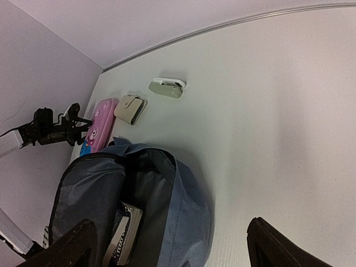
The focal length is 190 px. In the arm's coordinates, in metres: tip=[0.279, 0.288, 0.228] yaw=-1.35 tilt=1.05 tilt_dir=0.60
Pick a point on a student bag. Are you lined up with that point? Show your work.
Student bag: pixel (192, 211)
Spot straight below the gripper: (255, 221)
Error right in the picture ~ -0.075 m
Error up in the picture ~ 0.022 m
Picture right, in the arm's axes = (cos(yaw), sin(yaw)) = (cos(-1.35), sin(-1.35)) = (0.219, -0.976)
Picture up, in the arm's axes = (-sin(yaw), cos(yaw)) = (0.976, 0.219)
Move = error right * picture right + error up * picture up = -0.075 * (0.219, -0.976) + 0.022 * (0.976, 0.219) = (0.005, 0.078) m
Target = tip + move = (0.279, 0.288) + (0.005, 0.078) = (0.284, 0.366) m
Length of the move = sqrt(0.005**2 + 0.078**2) = 0.078 m
Lined up (within 0.02 m)? 0.078 >= 0.02, so no
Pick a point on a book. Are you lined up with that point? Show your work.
Book: pixel (125, 233)
Spot straight below the gripper: (255, 221)
Error right in the picture ~ -0.234 m
Error up in the picture ~ -0.018 m
Picture right, in the arm's axes = (cos(yaw), sin(yaw)) = (cos(-1.35), sin(-1.35)) = (0.219, -0.976)
Picture up, in the arm's axes = (-sin(yaw), cos(yaw)) = (0.976, 0.219)
Move = error right * picture right + error up * picture up = -0.234 * (0.219, -0.976) + (-0.018) * (0.976, 0.219) = (-0.069, 0.224) m
Target = tip + move = (0.279, 0.288) + (-0.069, 0.224) = (0.210, 0.512) m
Length of the move = sqrt((-0.069)**2 + 0.224**2) = 0.234 m
Lined up (within 0.02 m)? 0.234 >= 0.02, so no
